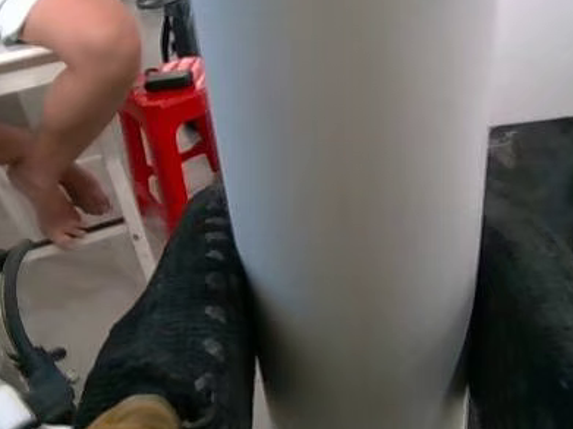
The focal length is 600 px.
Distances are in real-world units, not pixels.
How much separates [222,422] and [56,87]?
97.7 cm

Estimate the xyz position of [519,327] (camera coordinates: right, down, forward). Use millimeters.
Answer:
(26, 12, 65)

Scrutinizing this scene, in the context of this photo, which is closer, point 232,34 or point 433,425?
point 232,34

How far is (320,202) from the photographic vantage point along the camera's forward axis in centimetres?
6.0

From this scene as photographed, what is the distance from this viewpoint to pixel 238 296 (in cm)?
7.0

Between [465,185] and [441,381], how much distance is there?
0.028 meters

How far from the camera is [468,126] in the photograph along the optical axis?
0.196 ft

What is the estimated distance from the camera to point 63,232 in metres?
1.109

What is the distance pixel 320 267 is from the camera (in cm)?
6.4

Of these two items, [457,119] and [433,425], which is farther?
[433,425]

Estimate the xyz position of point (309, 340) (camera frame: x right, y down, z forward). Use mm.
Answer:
(3, 15, 72)

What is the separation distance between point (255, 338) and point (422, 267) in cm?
2.4

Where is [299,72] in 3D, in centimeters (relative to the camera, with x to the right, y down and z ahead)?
(0.1, -1.3, 5.5)

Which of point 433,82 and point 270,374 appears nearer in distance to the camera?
point 433,82

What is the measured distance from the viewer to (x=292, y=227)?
0.207 ft

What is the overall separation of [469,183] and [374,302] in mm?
17

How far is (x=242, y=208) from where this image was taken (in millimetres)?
67

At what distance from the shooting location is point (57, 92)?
3.093 ft

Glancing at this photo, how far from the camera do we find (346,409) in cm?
7.7

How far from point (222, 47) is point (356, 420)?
50 millimetres
